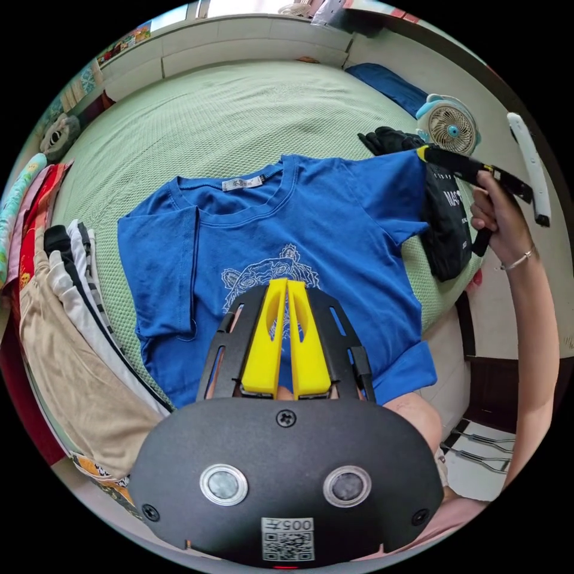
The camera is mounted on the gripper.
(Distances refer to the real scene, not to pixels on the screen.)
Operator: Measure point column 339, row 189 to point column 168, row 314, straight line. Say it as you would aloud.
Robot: thirty-five centimetres
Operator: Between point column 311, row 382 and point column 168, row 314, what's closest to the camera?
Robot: point column 311, row 382
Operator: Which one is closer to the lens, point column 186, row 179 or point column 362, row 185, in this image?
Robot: point column 186, row 179
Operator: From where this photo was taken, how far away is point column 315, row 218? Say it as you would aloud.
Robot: twenty-five centimetres
